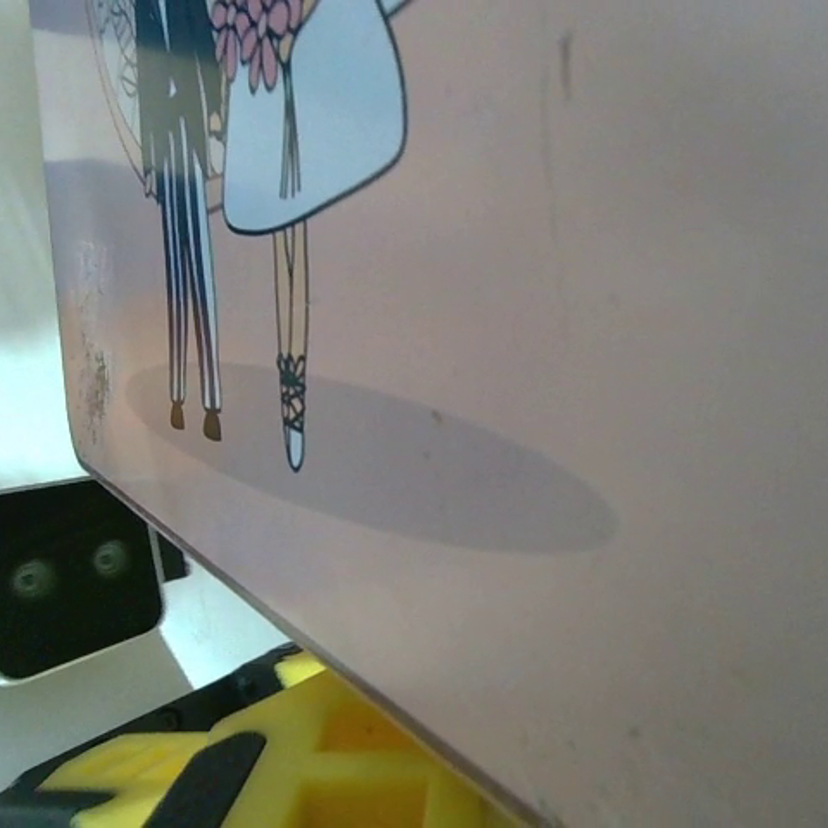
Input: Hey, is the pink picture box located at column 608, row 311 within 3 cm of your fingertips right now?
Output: no
